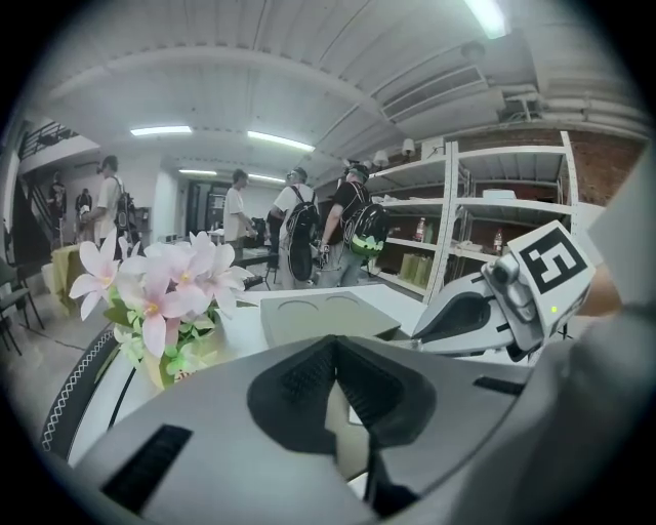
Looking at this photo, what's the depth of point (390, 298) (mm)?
around 552 millimetres

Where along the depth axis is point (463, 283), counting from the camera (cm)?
around 14.8 centimetres

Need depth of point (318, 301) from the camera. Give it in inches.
around 13.5 inches

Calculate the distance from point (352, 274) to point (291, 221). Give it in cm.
around 82.7 centimetres

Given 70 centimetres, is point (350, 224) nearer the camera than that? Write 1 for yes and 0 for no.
0

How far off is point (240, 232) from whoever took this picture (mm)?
around 1817 millimetres

